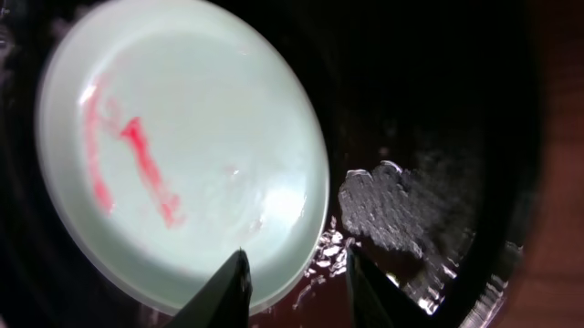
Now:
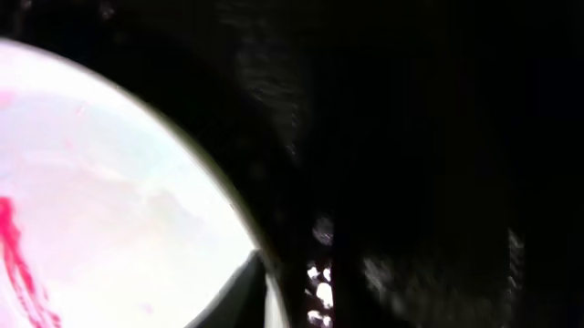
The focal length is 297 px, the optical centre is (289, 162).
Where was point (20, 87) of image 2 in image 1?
[141, 39]
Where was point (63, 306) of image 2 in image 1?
[179, 184]
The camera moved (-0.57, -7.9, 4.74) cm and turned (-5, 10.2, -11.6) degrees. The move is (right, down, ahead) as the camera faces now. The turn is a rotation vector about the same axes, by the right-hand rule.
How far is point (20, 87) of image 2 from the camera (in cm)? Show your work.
In image 1: (141, 39)
Lens distortion: small
Without the rotation = (141, 39) rotated by (5, -10.2, 11.6) degrees = (95, -46)
Parallax in y = -46 - 87 = -133 px
Pixels from centre = -46 - 162 = -208 px
Depth = (focal length × move down - pixels from centre × move ahead) / parallax = (297 × (-7.9) - (-208) × 4.74) / (-133) = (-2346.3 - (-985.92)) / (-133) = -1360.38 / (-133) = 10.2 cm
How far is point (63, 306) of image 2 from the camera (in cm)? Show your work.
In image 1: (179, 184)
Lens distortion: small
Without the rotation = (179, 184) rotated by (5, -10.2, 11.6) degrees = (114, 129)
Parallax in y = 129 - 306 = -177 px
Pixels from centre = 129 - 162 = -33 px
Depth = (focal length × move down - pixels from centre × move ahead) / parallax = (297 × (-7.9) - (-33) × 4.74) / (-177) = (-2346.3 - (-156.42)) / (-177) = -2189.88 / (-177) = 12.4 cm
